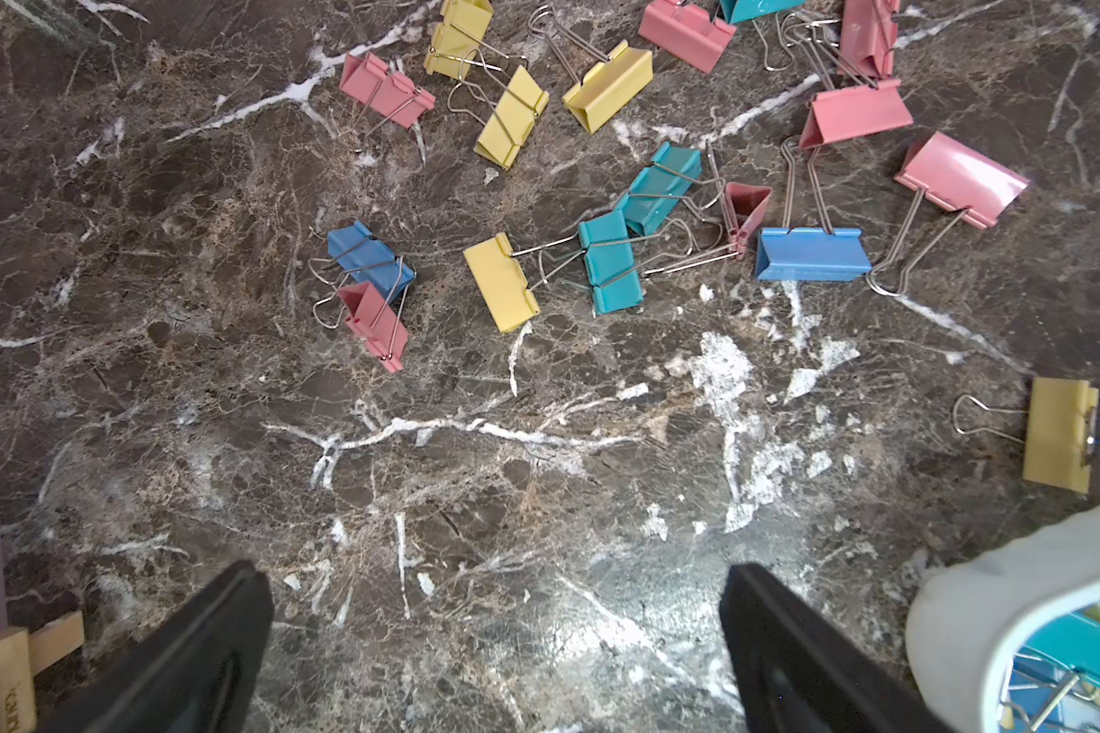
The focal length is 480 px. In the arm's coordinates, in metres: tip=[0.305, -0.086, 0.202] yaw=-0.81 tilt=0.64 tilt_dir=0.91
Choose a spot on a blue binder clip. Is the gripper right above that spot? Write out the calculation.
Blue binder clip: pixel (822, 254)
Where the gripper would land: (530, 461)
Gap right in the image ~ 0.159 m
Gap up in the image ~ 0.105 m
Image right, in the arm's axes = (cos(yaw), sin(yaw)) = (cos(-0.81), sin(-0.81)) = (0.689, -0.724)
Image up, in the arm's axes = (-sin(yaw), cos(yaw)) = (0.724, 0.689)
Move = gap right * image right + gap up * image up = 0.159 * (0.689, -0.724) + 0.105 * (0.724, 0.689) = (0.186, -0.043) m
New position = tip + move = (0.305, -0.086) + (0.186, -0.043) = (0.491, -0.129) m
Length of the move = sqrt(0.186**2 + (-0.043)**2) = 0.191 m
Lined up (within 0.02 m)? 0.191 >= 0.02, so no
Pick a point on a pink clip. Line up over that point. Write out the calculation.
Pink clip: pixel (378, 87)
Where the gripper would land: (530, 461)
Gap right in the image ~ -0.082 m
Gap up in the image ~ 0.200 m
Image right, in the arm's axes = (cos(yaw), sin(yaw)) = (cos(-0.81), sin(-0.81)) = (0.689, -0.724)
Image up, in the arm's axes = (-sin(yaw), cos(yaw)) = (0.724, 0.689)
Move = gap right * image right + gap up * image up = -0.082 * (0.689, -0.724) + 0.200 * (0.724, 0.689) = (0.088, 0.197) m
New position = tip + move = (0.305, -0.086) + (0.088, 0.197) = (0.393, 0.111) m
Length of the move = sqrt(0.088**2 + 0.197**2) = 0.216 m
Already lined up (within 0.02 m)? 0.216 >= 0.02, so no
